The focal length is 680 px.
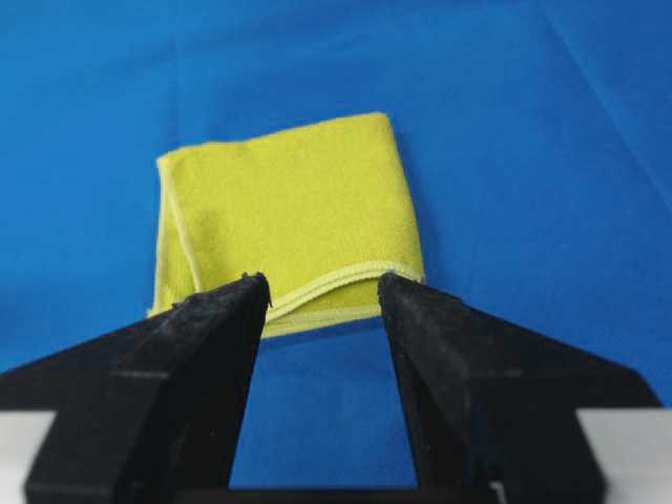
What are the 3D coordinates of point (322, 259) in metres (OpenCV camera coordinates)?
(-0.005, -0.001, 0.371)

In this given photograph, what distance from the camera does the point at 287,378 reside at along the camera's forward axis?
34.5 cm

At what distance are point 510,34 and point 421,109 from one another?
109 millimetres

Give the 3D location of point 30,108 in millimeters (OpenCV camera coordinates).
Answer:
(-241, -123, 545)

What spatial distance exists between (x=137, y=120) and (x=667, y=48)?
0.385 meters

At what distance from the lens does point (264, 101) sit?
1.658 ft

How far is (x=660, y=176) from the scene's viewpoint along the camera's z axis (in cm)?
39.5

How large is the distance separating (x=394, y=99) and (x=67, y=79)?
0.918 ft

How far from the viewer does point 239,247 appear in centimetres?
39.0

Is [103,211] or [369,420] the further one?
[103,211]

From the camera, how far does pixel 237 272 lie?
0.376 meters

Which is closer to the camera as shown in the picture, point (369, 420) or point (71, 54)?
point (369, 420)

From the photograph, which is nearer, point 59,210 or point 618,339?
point 618,339

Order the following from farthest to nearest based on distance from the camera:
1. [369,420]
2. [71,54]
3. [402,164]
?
[71,54] > [402,164] > [369,420]

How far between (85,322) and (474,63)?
322mm

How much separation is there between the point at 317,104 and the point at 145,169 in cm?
13.0

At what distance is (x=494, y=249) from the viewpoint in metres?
0.379

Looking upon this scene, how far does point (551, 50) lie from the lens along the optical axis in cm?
49.3

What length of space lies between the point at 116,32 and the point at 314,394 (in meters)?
0.426

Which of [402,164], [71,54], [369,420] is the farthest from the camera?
[71,54]

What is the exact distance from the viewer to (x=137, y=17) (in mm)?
621

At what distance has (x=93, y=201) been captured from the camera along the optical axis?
1.501 feet

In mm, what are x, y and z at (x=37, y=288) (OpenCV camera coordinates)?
(-177, 16, 410)
